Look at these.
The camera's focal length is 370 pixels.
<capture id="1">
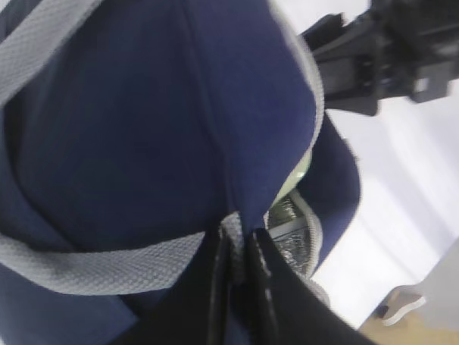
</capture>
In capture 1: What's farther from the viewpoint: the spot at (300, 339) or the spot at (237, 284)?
the spot at (237, 284)
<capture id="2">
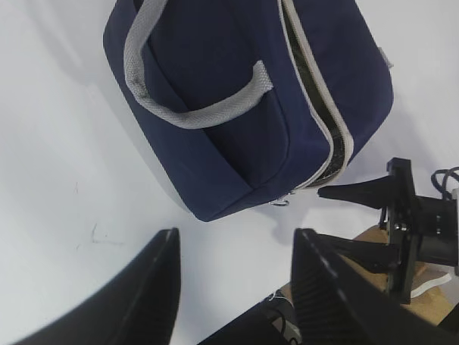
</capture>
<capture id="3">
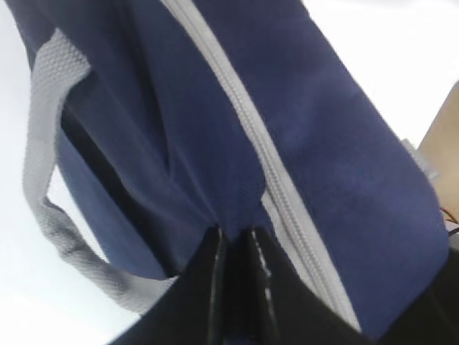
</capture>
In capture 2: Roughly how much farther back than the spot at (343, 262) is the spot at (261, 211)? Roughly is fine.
324 mm
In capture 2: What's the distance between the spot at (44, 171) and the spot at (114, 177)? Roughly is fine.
58 mm
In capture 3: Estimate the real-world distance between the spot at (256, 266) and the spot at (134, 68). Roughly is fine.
78 mm
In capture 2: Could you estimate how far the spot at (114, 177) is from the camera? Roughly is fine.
342 mm
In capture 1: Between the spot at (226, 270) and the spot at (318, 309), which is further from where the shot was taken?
the spot at (226, 270)
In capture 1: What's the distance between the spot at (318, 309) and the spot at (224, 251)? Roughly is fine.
31 mm
